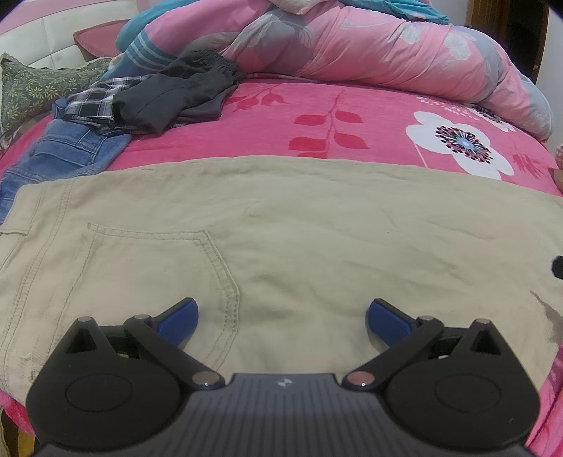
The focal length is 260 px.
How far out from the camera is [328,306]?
14.7cm

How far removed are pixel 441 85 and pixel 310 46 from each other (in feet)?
1.175

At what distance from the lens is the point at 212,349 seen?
0.123m

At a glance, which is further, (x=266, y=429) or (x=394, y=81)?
(x=394, y=81)

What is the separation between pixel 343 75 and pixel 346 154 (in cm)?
33.5

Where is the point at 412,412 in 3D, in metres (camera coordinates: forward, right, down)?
(0.044, 0.029, 0.038)

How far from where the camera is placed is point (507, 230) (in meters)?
0.208

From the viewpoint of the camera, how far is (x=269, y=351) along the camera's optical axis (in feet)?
0.413

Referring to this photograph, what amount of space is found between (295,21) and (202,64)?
0.223 meters

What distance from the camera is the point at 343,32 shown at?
16.79 inches

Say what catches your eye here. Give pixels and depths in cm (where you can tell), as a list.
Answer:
- pink flowered bedspread (317, 116): 39.2 cm
- bunched pink quilt (352, 46): 44.1 cm
- plaid shirt (92, 102): 28.8 cm
- green pillow (28, 88)
- dark grey garment (169, 95): 34.4 cm

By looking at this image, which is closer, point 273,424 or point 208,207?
point 273,424

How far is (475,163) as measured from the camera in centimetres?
33.7

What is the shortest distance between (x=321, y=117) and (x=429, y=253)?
30.2cm

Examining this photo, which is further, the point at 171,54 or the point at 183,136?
the point at 171,54

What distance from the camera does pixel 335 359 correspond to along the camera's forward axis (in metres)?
0.125

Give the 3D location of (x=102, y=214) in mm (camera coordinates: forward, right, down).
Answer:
(179, -150, -22)

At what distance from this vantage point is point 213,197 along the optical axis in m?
0.207
